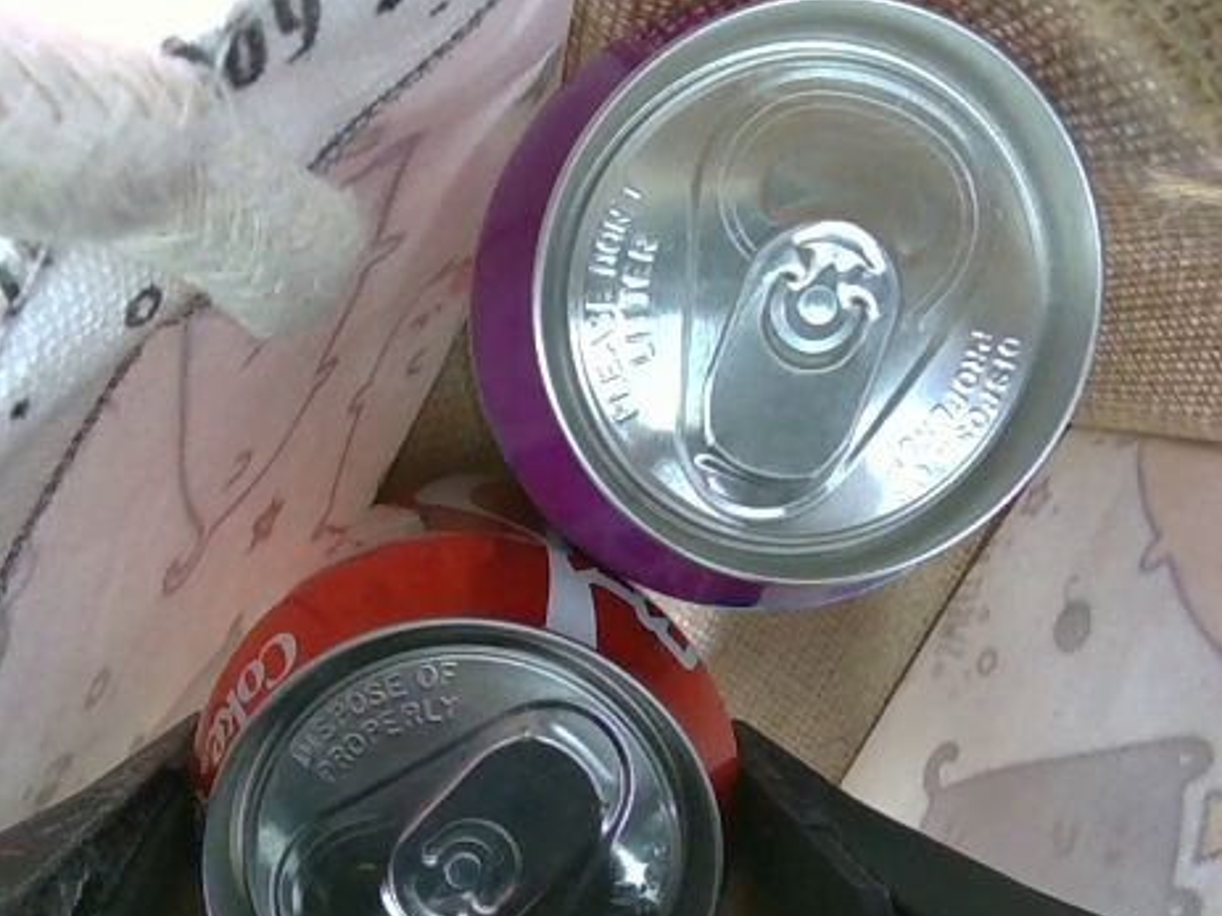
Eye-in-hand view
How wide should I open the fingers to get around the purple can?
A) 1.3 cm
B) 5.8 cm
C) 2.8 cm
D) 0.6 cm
B) 5.8 cm
